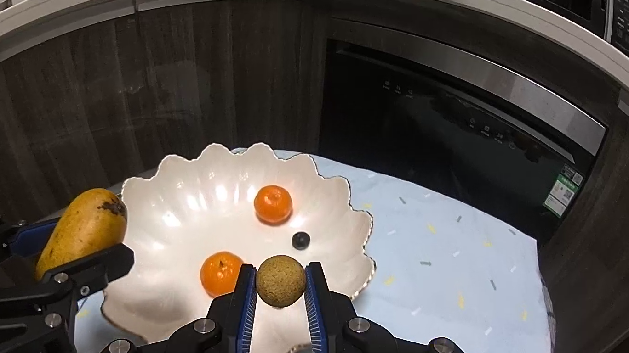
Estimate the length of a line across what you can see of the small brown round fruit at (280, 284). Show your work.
Actual span ~ 2.2 cm
Edges: (280, 254), (280, 308)
Apparent span = 308 - 254 = 54 px
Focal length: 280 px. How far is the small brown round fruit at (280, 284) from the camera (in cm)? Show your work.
Depth = focal length * actual span / apparent span = 280 * 2.2 / 54 = 11.4 cm
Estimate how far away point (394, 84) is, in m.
0.48
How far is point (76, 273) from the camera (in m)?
0.10
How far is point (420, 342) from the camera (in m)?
0.23
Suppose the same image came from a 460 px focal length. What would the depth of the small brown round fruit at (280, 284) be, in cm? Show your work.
Depth = focal length * actual span / apparent span = 460 * 2.2 / 54 = 18.7 cm
